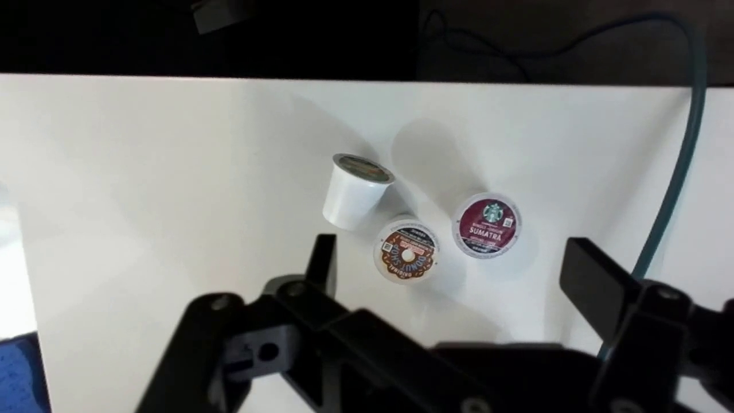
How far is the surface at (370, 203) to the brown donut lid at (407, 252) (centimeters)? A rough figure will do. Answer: 5
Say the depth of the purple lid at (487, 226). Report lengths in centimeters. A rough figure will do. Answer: 31
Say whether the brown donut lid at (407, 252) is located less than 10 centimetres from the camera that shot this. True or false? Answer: False
